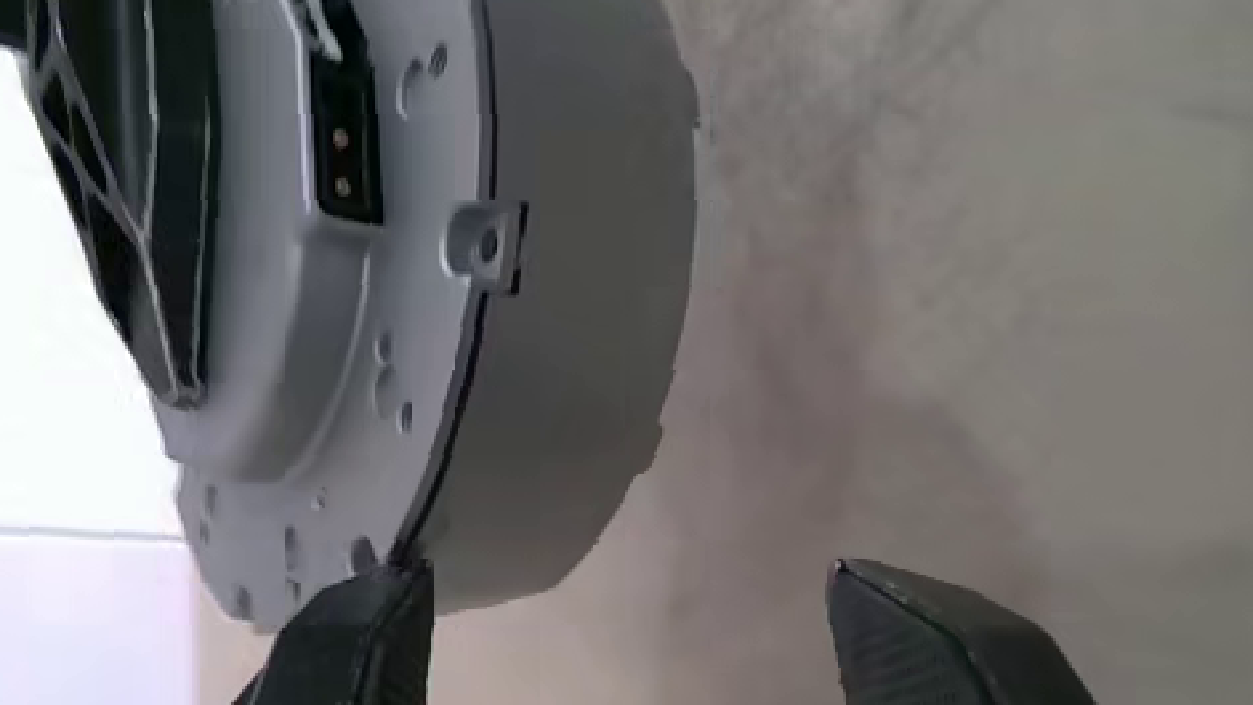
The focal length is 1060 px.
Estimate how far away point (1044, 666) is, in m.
0.07
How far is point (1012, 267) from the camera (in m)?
0.16
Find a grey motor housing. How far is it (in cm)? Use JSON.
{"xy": [437, 384], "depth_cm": 9.3}
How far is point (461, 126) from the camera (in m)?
0.09
